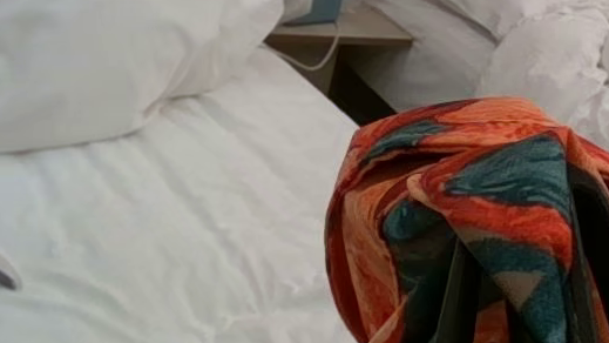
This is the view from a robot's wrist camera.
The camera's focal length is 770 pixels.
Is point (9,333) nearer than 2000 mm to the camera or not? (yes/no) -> yes
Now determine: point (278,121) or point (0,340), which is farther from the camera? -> point (278,121)
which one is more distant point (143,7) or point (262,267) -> point (143,7)
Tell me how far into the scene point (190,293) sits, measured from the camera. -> roughly 734 mm
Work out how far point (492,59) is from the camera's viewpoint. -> roughly 1430 mm
